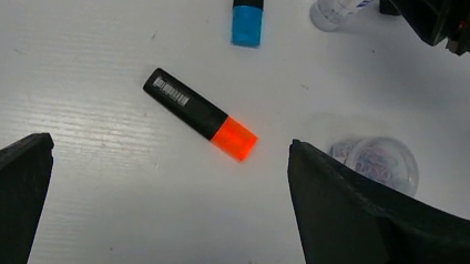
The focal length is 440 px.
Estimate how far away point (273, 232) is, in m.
0.37
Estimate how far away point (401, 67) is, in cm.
40.7
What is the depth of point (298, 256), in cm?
36.8
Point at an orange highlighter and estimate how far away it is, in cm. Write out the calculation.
Location: (171, 93)
Edges: (150, 76), (250, 151)
Apparent size = sqrt((250 - 150)**2 + (151 - 76)**2) = 125 px
Physical size ~ 10.5 cm
Depth = focal length * physical size / apparent size = 440 * 10.5 / 125 = 37.0 cm
